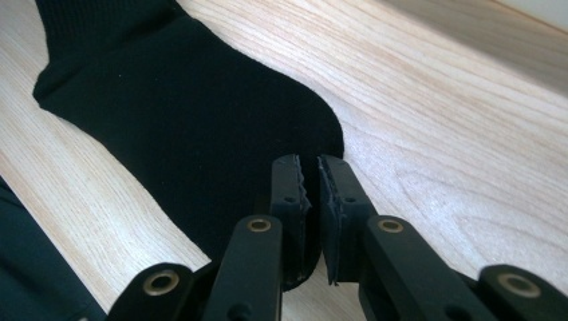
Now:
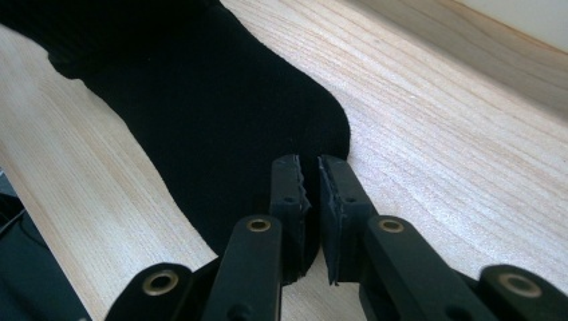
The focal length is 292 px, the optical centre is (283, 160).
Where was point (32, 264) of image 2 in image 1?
out of view
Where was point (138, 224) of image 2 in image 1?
[83, 144]
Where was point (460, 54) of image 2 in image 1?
out of view
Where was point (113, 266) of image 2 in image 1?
[61, 183]
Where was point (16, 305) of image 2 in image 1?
out of view
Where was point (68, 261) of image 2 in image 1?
[20, 184]
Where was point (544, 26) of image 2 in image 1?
out of view
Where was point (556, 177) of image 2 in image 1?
[419, 68]
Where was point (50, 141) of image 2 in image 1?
out of view
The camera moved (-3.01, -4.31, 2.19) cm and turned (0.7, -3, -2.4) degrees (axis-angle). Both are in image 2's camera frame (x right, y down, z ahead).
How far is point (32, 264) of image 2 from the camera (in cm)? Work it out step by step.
In image 1: out of view, so can't triangulate
Depth by eye ≈ 23.1 cm
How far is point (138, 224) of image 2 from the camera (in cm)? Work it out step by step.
In image 1: (83, 144)
Lens distortion: small
Without the rotation = (83, 144) rotated by (-0.7, 3, 2.4) degrees = (106, 140)
Disparity in y = 140 - 224 = -84 px
Pixels from centre = 140 - 160 = -20 px
Depth = (focal length · move down - pixels from centre · move ahead) / disparity = (292 · (-4.31) - (-20) · 2.19) / (-84) = (-1258.52 - (-43.8)) / (-84) = -1214.72 / (-84) = 14.5 cm
